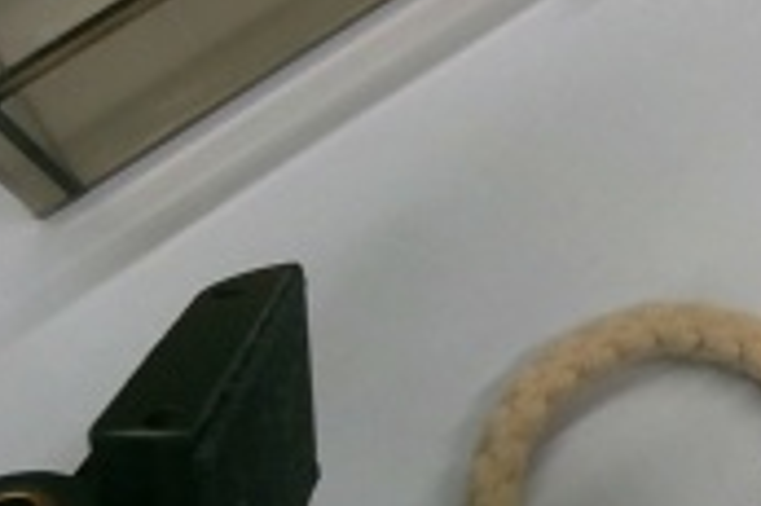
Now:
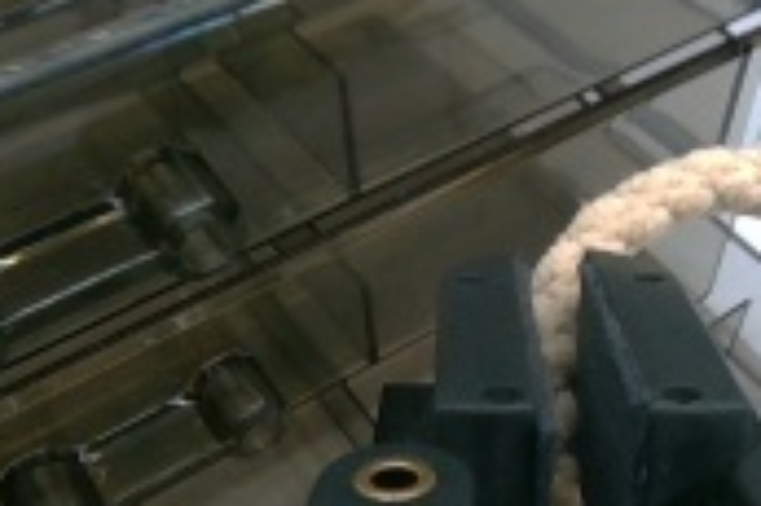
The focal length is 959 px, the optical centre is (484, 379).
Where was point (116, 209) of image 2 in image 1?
out of view
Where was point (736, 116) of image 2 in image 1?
out of view
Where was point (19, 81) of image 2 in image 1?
moved
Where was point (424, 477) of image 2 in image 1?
on the gripper
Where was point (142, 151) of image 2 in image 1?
moved
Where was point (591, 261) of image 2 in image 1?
on the gripper
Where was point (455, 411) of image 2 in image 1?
on the gripper
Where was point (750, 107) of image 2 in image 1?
out of view
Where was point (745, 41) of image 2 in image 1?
out of view
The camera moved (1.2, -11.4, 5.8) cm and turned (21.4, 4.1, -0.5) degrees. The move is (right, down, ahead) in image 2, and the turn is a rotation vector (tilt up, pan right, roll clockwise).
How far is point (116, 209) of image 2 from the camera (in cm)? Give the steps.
Match in image 1: out of view, so can't triangulate
Depth by eye ~ 9.6 cm
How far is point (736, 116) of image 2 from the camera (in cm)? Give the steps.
Match in image 1: out of view, so can't triangulate
Depth by eye ~ 16.4 cm
